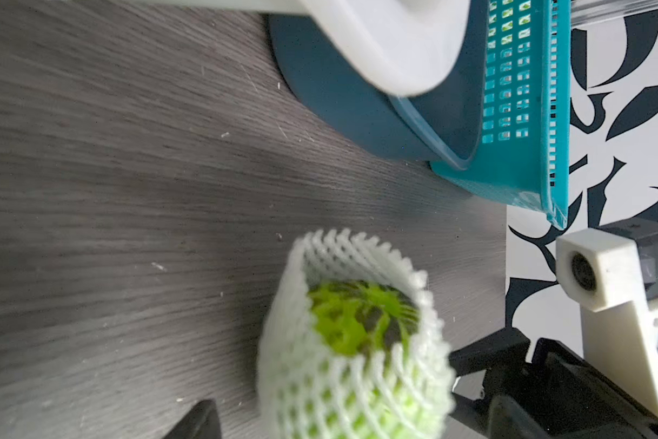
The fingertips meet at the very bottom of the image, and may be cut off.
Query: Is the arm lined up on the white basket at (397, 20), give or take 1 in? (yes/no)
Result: no
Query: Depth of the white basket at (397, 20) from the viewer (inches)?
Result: 2.3 in
